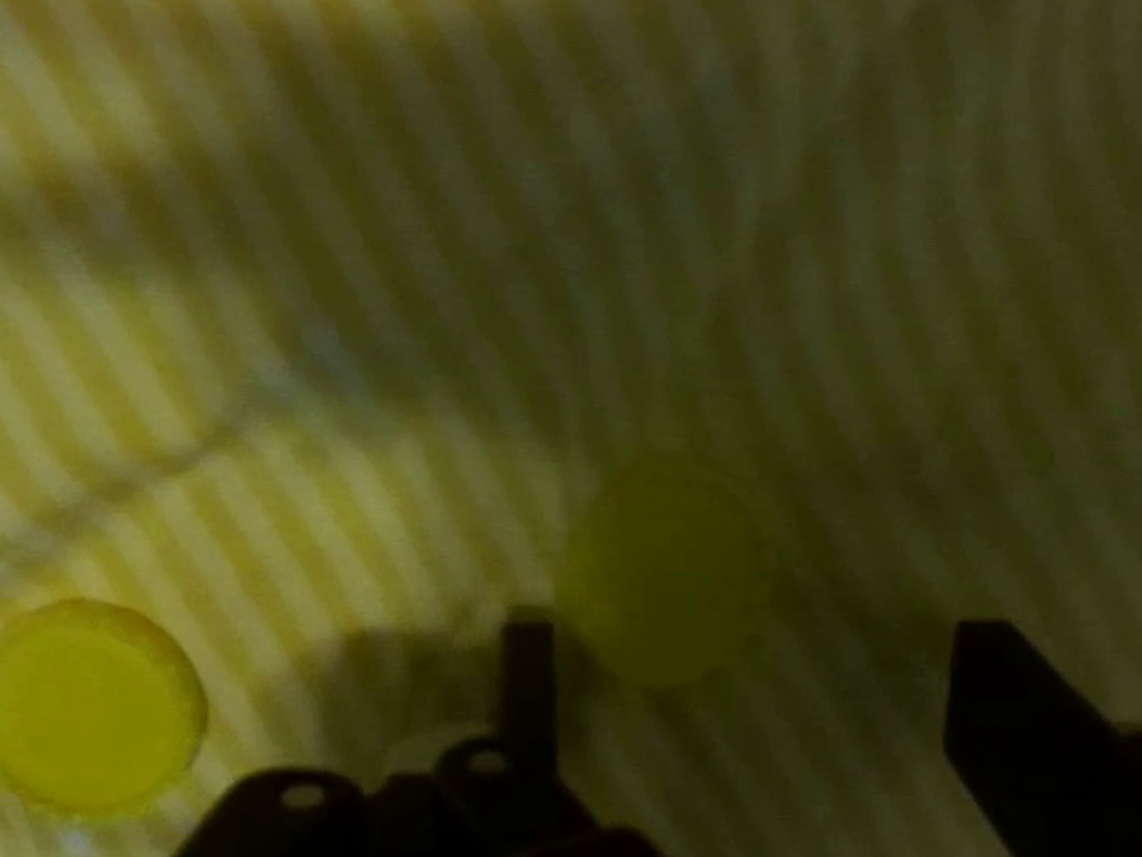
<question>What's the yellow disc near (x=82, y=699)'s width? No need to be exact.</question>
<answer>0.03 metres</answer>
